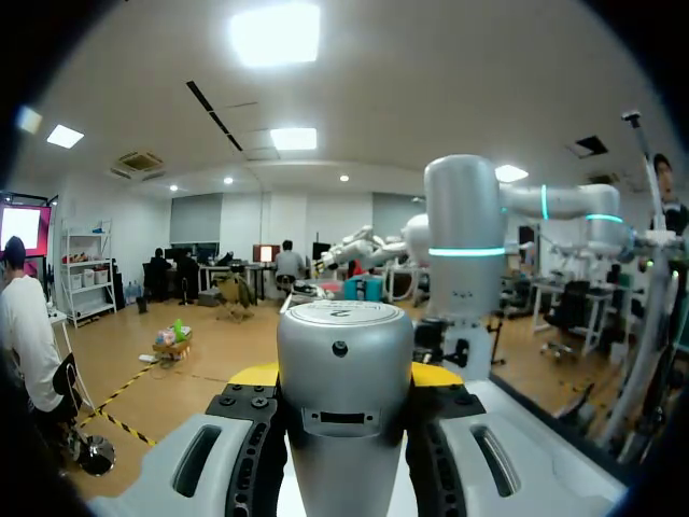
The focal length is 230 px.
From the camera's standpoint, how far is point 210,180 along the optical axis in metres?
3.773

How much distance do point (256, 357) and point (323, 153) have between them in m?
2.990

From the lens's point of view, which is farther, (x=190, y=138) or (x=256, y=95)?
(x=190, y=138)

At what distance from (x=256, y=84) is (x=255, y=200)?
325.9 cm

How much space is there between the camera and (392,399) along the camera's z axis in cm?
7.0

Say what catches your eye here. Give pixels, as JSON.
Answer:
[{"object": "silver cylindrical inspection probe", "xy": [345, 335]}]

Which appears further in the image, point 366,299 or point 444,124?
point 444,124

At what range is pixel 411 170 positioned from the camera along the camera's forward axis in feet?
12.497

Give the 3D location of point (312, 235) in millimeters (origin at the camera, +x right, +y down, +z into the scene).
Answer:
(-778, -651, 4692)

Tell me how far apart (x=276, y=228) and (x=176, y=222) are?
8.538ft

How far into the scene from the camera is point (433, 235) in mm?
255

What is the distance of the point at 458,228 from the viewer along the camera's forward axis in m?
0.226

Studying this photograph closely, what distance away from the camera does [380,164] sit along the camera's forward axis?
3662 mm

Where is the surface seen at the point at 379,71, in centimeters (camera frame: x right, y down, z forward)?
(25.1, -166.4, 140.6)

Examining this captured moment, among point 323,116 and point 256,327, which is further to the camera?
point 256,327

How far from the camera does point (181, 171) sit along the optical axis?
10.229 feet

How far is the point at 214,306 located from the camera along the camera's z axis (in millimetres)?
3818

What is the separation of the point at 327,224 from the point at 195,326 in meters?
3.224
